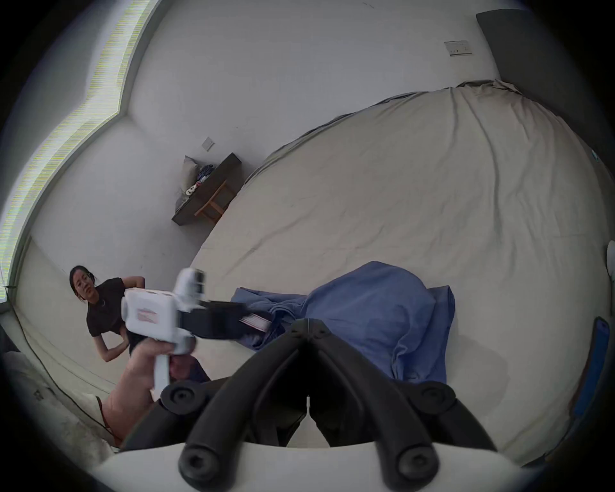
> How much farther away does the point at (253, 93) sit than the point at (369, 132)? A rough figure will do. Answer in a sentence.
Relative to the camera, the point at (253, 93) is deeper than the point at (369, 132) by 35 cm.
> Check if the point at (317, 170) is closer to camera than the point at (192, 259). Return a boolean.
true
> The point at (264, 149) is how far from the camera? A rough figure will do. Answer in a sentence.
Along the camera's viewing axis, the point at (264, 149) is 143 cm out.
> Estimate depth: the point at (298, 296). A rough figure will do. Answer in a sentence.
Measured from the camera, the point at (298, 296) is 36 cm away.
